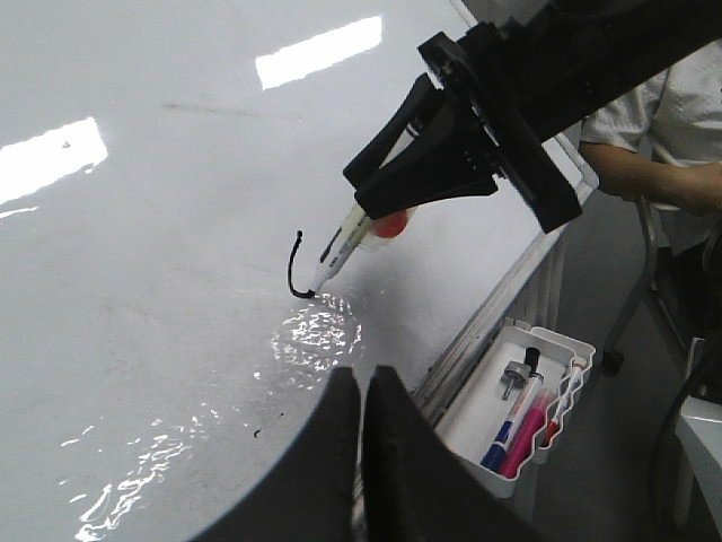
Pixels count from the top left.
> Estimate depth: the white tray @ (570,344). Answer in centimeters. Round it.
I'd say 67 centimeters.
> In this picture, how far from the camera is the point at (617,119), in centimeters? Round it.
Depth: 116 centimeters.
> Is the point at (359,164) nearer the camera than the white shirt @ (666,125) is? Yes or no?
yes
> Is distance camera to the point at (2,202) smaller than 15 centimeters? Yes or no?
no
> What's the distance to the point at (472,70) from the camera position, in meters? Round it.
It's roughly 0.28 meters from the lens.
